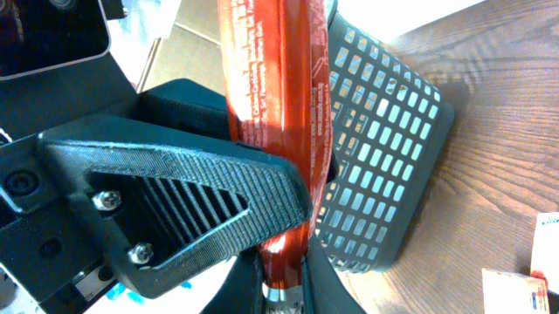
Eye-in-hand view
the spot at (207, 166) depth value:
0.066 m
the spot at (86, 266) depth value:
0.098 m
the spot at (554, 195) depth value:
0.302 m
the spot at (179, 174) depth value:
0.070 m
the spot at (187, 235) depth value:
0.088 m
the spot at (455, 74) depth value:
0.513 m
